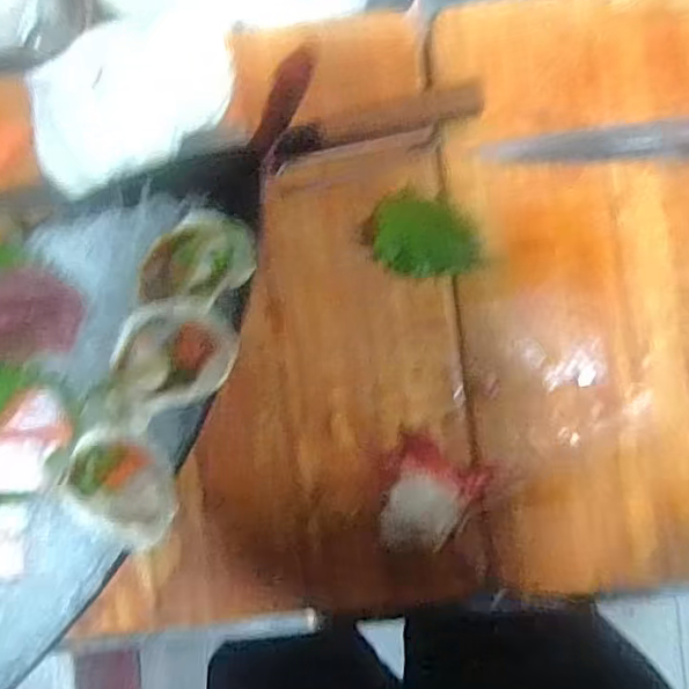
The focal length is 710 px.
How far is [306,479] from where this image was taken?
46.4cm

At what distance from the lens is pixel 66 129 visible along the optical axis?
408mm

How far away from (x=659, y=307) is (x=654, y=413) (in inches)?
2.65

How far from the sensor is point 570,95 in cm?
45.8

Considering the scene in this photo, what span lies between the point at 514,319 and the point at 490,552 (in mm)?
146

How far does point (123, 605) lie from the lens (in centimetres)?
45.7

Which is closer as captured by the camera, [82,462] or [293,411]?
[82,462]

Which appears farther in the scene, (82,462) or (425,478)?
(425,478)

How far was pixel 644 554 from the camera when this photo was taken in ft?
1.56

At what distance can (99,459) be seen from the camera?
0.37 meters

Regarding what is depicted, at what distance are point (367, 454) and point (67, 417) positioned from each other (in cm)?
18.8

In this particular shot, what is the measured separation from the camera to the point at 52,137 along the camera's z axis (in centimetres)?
41.3

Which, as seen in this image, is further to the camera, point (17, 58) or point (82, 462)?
point (17, 58)

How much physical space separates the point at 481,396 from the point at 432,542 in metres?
0.10

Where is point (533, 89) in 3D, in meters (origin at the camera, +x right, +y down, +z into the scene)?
(0.121, -0.164, 0.455)

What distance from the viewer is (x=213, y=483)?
1.508 feet

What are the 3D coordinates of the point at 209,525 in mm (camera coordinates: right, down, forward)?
(-88, 115, 462)

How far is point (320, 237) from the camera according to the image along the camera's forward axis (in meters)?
0.45

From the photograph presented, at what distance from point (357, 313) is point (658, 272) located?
193 mm

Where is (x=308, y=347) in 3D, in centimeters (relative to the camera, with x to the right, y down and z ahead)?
(-2.4, 0.2, 45.8)

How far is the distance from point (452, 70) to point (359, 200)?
0.336ft
